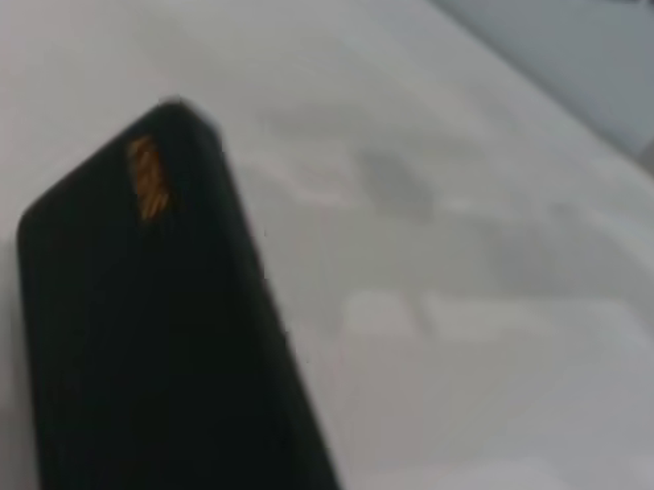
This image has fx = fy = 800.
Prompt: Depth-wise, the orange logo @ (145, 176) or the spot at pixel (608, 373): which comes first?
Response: the orange logo @ (145, 176)

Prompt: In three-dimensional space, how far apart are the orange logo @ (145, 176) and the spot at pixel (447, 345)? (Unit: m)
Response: about 0.188 m

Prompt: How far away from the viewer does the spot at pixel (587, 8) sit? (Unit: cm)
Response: about 68.0 cm

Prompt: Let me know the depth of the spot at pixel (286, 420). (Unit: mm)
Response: about 161 mm

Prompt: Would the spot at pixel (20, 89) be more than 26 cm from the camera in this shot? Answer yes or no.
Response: yes

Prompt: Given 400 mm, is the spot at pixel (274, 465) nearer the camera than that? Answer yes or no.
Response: yes

